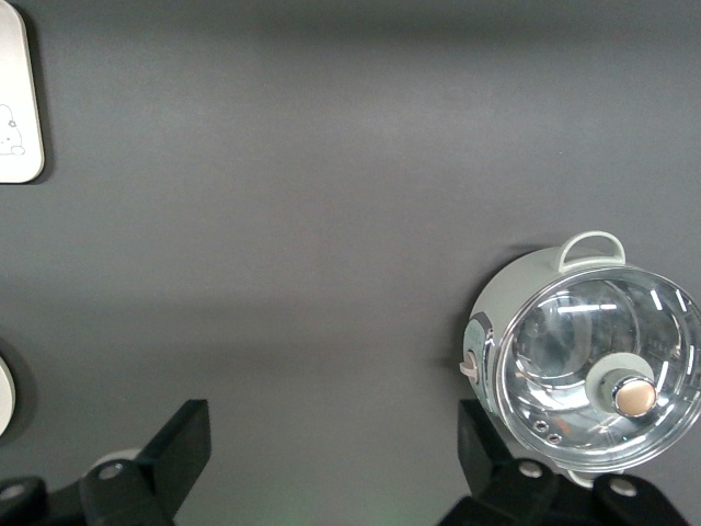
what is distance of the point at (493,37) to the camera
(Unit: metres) The distance from the camera to the point at (493,37) is 0.517 m.
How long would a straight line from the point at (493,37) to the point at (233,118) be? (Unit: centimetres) The distance of the point at (493,37) from the point at (233,118) is about 33.9 cm.
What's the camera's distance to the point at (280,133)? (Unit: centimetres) In camera coordinates, the point at (280,133) has a depth of 54.2 cm.
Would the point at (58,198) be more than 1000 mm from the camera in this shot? No.
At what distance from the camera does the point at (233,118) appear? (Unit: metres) The point at (233,118) sits 0.540 m from the camera.
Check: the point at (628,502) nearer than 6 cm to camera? No.
